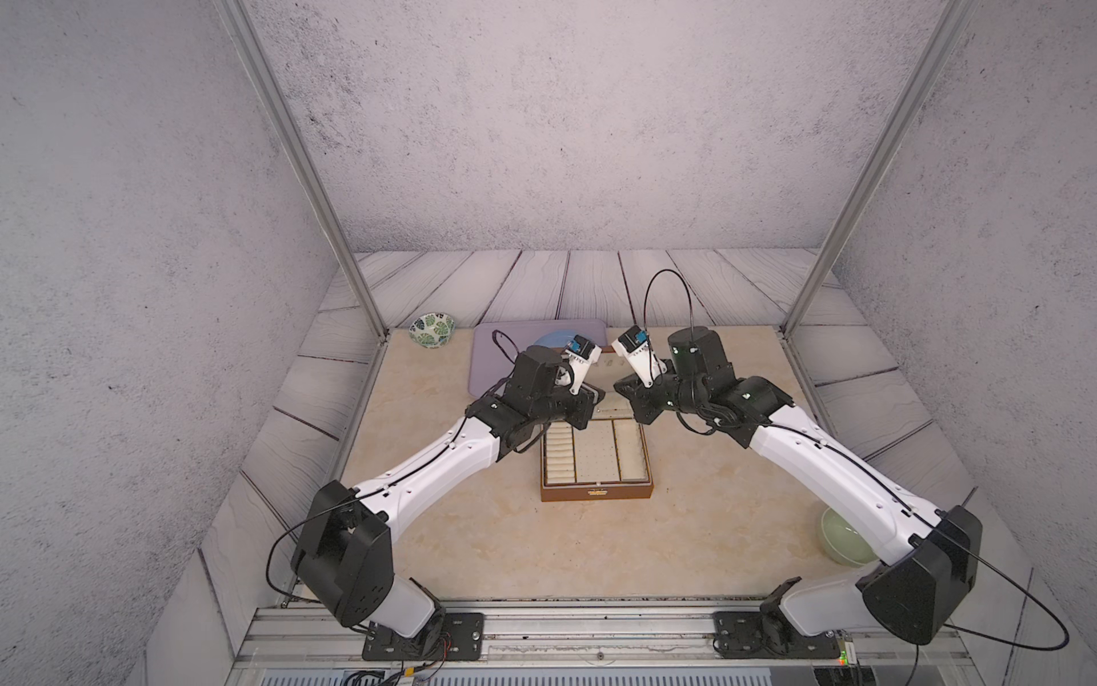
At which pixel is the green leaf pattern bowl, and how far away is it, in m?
(431, 329), 1.218 m
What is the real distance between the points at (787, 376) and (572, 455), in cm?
63.0
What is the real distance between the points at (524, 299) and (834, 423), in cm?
85.6
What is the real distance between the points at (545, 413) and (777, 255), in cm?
78.9
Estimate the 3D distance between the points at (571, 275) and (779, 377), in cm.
60.7
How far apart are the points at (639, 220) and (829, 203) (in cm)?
43.0
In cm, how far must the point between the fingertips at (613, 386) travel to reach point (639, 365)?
10.7
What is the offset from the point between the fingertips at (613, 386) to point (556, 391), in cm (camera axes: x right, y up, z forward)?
-10.0, -0.1, -9.7
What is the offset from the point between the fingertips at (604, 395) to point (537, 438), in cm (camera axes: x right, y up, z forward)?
-11.9, -6.5, -7.3
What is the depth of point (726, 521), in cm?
88.6
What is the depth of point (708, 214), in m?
1.005
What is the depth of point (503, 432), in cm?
56.9
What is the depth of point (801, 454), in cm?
48.4
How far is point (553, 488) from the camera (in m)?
0.866
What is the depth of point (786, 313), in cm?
123.6
